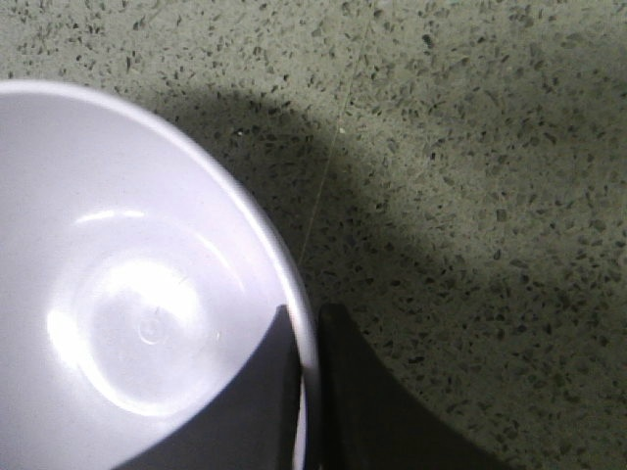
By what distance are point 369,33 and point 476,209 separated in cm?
5.9

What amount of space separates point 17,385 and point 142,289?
46mm

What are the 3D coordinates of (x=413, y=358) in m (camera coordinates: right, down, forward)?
(0.029, 0.040, 0.138)

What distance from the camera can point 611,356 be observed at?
0.417 feet

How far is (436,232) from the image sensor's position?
5.37 inches

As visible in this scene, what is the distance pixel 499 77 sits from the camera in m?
0.132

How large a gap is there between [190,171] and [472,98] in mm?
80

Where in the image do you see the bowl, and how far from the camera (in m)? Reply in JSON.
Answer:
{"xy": [128, 295], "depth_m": 0.150}

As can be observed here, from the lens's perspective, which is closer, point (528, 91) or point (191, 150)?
point (191, 150)

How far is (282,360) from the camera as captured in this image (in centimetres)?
8.7

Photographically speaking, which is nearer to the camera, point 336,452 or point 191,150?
point 336,452

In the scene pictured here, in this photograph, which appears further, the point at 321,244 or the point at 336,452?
the point at 321,244

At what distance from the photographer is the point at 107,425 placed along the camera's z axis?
12.1 centimetres

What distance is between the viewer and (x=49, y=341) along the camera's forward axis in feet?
0.498

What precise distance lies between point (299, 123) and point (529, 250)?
74 millimetres

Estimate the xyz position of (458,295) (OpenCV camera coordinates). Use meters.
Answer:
(0.041, 0.021, 0.136)

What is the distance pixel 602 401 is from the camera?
0.419ft

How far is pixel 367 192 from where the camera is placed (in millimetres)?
141
